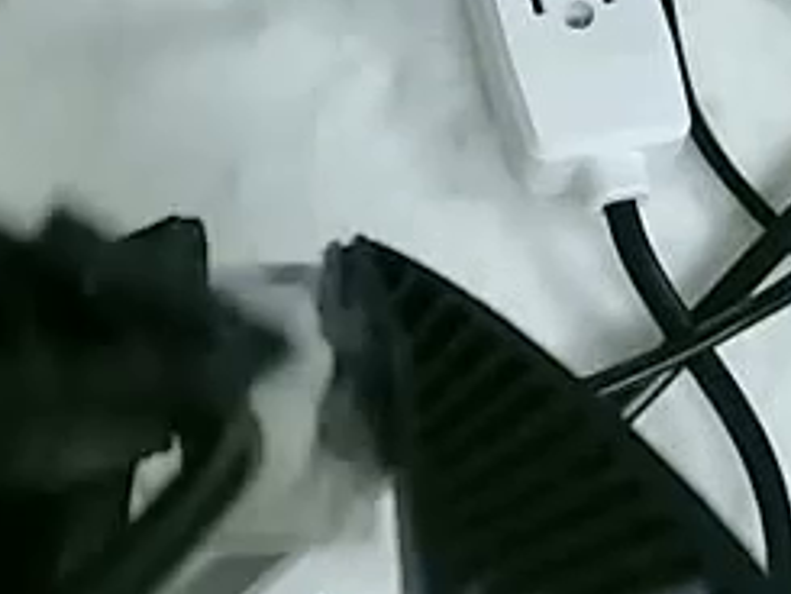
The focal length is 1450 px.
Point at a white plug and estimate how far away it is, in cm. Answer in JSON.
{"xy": [563, 4], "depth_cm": 24.1}
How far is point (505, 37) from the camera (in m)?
0.240
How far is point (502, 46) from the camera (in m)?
0.241
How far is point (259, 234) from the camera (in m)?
0.244
